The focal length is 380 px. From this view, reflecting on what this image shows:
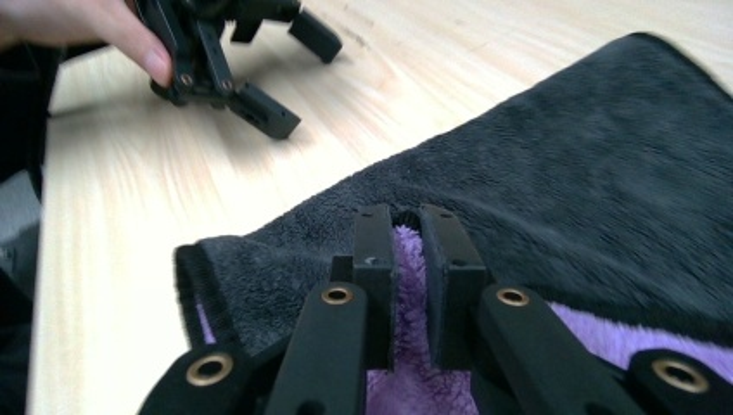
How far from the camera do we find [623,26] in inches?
11.22

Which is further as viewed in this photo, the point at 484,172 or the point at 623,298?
the point at 484,172

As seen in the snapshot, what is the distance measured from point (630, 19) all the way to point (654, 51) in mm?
102

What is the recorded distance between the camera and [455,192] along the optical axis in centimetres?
18.0

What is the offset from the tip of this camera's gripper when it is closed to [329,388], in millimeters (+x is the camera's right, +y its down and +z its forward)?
(-14, 17, -63)

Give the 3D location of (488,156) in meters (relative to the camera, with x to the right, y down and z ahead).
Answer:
(0.064, -0.026, 0.195)

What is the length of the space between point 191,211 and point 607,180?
0.750 feet

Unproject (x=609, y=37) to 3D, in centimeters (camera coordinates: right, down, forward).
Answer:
(18.2, -12.7, 27.9)

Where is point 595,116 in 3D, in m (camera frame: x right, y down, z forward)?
(0.127, -0.050, 0.206)

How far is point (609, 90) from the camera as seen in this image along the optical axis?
8.34 inches

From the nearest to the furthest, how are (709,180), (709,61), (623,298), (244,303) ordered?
(623,298), (244,303), (709,180), (709,61)

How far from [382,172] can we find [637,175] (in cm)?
12.4

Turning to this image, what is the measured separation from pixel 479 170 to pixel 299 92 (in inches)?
6.56

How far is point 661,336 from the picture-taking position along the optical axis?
112mm

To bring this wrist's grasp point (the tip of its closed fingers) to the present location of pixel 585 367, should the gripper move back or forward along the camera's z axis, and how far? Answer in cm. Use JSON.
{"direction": "back", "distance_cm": 6.0}

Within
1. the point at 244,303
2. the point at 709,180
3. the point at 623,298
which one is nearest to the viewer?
the point at 623,298

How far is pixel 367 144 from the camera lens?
241 millimetres

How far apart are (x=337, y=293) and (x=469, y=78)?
239 mm

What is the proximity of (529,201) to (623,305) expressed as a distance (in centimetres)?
6.5

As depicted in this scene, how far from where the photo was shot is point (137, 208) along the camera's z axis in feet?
0.776

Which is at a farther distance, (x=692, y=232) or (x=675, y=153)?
(x=675, y=153)

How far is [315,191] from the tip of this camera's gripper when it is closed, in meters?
0.117

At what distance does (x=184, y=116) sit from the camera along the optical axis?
298 mm

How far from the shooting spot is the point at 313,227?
179 mm

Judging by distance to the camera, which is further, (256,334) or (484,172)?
(484,172)

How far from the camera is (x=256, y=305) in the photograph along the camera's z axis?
0.149 meters

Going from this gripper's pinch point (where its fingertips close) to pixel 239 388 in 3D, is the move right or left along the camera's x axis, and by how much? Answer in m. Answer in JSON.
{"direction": "left", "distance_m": 0.027}
